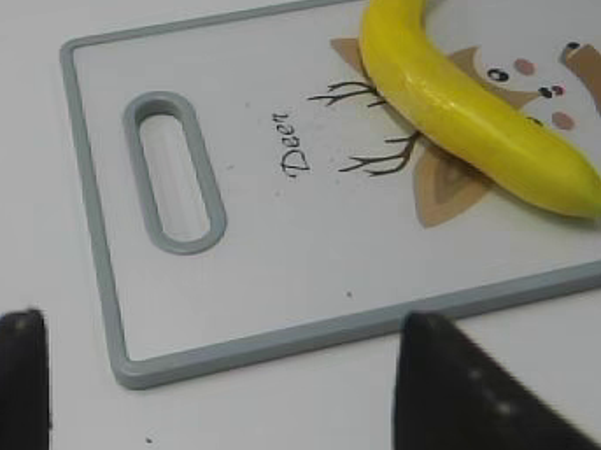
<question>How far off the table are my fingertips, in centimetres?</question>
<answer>24.1 centimeters.</answer>
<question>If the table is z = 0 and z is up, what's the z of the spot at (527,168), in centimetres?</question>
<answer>3.3 centimeters.</answer>
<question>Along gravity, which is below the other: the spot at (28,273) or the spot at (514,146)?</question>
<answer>The spot at (28,273).</answer>
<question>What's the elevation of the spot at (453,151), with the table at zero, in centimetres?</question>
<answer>1.9 centimeters.</answer>
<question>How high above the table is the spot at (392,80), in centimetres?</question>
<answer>3.0 centimeters.</answer>
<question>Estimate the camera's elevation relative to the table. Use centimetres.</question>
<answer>35.3 centimeters.</answer>
